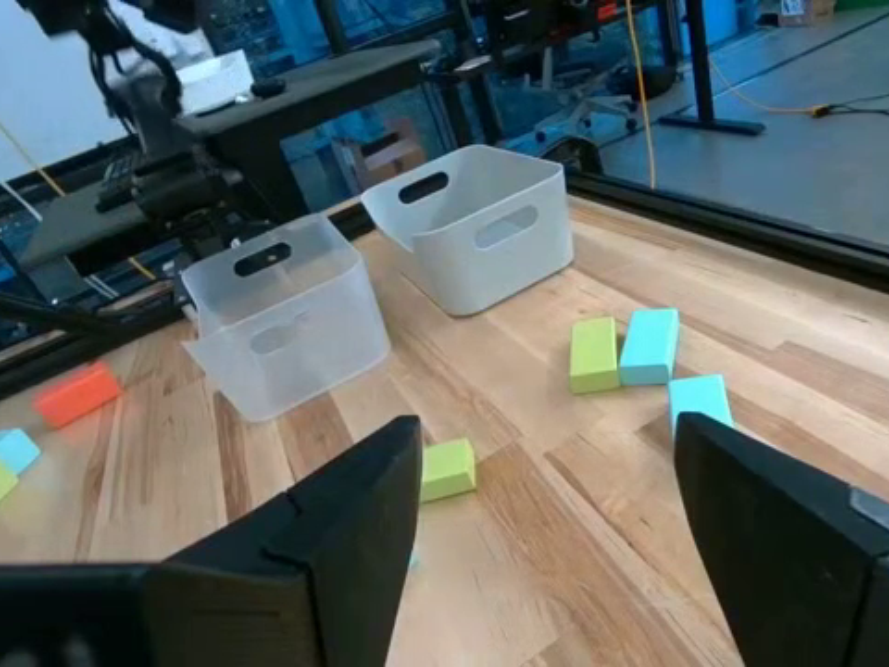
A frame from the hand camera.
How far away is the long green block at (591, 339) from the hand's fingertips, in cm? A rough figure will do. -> Roughly 29 centimeters.
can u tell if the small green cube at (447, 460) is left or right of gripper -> Going by the photo, left.
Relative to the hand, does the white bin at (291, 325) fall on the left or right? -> Confirmed: left.
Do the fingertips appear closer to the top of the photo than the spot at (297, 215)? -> No.
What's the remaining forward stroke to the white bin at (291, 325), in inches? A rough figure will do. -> 12 inches ahead.
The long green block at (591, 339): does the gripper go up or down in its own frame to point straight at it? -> The gripper should go down.
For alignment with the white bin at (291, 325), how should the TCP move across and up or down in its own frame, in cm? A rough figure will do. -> You'd move 16 centimeters to the left and 9 centimeters down.
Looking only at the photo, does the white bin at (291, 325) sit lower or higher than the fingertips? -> The white bin at (291, 325) is higher in the photo.
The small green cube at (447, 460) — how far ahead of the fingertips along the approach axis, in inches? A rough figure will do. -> I'd say 8 inches.
